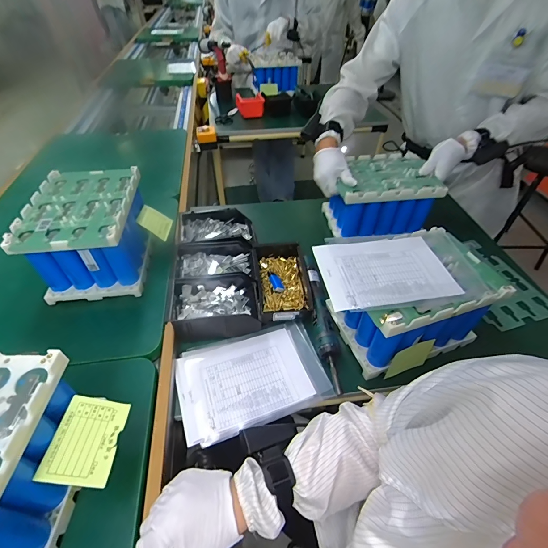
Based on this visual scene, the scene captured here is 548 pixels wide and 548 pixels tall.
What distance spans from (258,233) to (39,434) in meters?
0.653

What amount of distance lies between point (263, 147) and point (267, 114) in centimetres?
34.9

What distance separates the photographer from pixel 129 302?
2.064 ft

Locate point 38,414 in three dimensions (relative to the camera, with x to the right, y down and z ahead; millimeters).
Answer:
(-247, 147, 325)

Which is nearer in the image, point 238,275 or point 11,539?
point 11,539

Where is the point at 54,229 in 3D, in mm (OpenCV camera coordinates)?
(-372, -75, 525)

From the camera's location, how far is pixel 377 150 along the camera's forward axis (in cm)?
147.5

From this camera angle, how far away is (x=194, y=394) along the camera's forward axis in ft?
1.726

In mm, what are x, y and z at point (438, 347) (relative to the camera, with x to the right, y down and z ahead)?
(304, 135, 572)

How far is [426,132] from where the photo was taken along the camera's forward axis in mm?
859

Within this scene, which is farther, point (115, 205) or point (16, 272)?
point (16, 272)

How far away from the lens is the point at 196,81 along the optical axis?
166.4 cm

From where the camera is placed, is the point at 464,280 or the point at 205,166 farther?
the point at 205,166

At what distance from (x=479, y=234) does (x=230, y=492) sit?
823 mm

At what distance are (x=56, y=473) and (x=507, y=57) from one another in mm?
1058

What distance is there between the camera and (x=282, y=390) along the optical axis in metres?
0.532

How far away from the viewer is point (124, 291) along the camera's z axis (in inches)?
23.82

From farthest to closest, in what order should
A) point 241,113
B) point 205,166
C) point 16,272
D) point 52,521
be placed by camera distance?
1. point 205,166
2. point 241,113
3. point 16,272
4. point 52,521

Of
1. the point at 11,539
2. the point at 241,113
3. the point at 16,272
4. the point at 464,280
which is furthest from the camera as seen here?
the point at 241,113

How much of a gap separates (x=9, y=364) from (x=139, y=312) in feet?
0.843

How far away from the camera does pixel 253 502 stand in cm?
34.9

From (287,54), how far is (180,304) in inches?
59.13

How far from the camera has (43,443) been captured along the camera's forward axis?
0.344m
